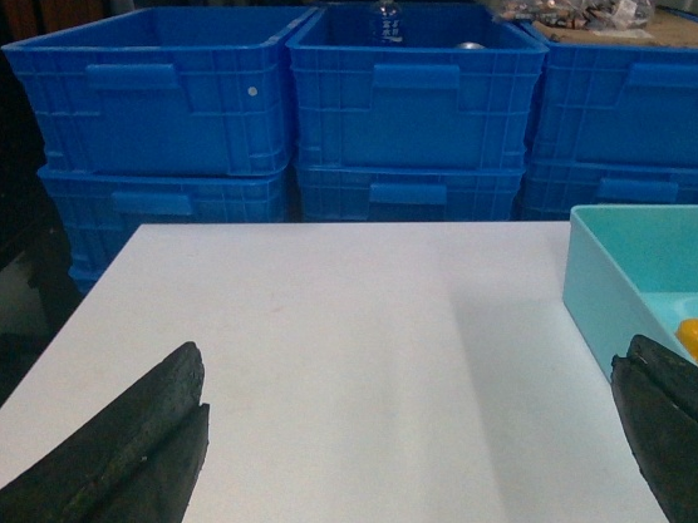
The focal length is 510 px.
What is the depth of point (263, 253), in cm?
58.7
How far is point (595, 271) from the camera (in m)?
0.42
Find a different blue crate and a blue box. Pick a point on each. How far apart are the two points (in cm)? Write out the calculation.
Different blue crate: at (101, 208), depth ≈ 66.4 cm
Blue box: at (173, 90), depth ≈ 57.9 cm
Gap in the image plane ≈ 18.4 cm
Depth gap = 66.4 − 57.9 = 8.5 cm
Total distance = √(gap in the image plane² + depth gap²) = √(18.4² + 8.5²) = 20.3 cm
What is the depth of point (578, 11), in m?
0.80
